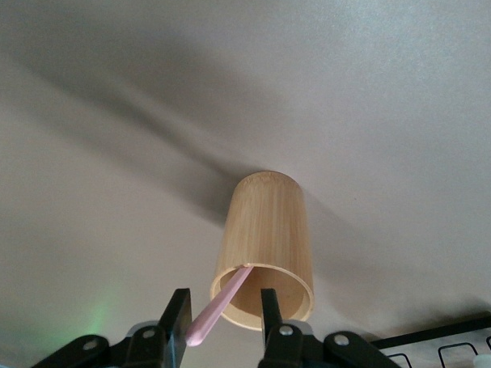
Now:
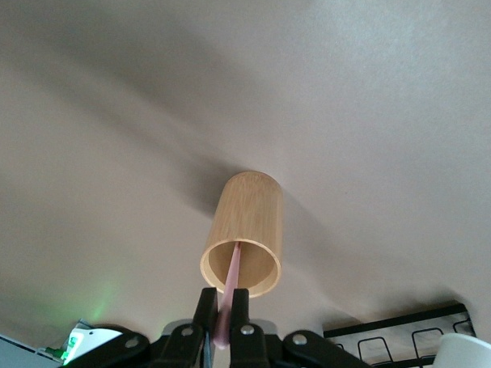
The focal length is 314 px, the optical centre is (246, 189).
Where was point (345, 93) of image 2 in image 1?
[352, 79]
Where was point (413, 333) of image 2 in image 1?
[440, 348]
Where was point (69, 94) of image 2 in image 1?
[22, 99]
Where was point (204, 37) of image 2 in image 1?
[172, 19]
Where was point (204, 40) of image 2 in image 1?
[173, 22]
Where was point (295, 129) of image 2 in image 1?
[292, 127]
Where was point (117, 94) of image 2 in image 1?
[77, 96]
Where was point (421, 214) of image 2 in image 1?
[448, 218]
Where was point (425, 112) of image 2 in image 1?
[453, 96]
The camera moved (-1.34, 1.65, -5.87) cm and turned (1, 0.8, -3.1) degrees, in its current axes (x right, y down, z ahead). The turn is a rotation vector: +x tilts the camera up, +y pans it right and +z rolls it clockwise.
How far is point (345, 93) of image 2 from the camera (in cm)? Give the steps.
In image 1: (352, 79)
Lens distortion: small
Corrected for the turn = (352, 79) rotated by (-1, -0.8, 3.1) degrees = (352, 91)
Shift in x = 352 - 345 = 7 px, too small to triangulate
Depth: about 32.0 cm
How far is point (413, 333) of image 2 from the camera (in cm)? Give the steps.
In image 1: (440, 348)
Lens distortion: small
Corrected for the turn = (440, 348) rotated by (-1, -0.8, 3.1) degrees = (427, 364)
Shift in y = 364 - 333 = 31 px
Pixels from centre = 364 - 189 = 175 px
Depth = (focal length * move down - pixels from centre * move ahead) / shift = (314 * 1.65 - 175 * (-5.87)) / 31 = (518.1 - (-1027.25)) / 31 = 1545.35 / 31 = 49.8 cm
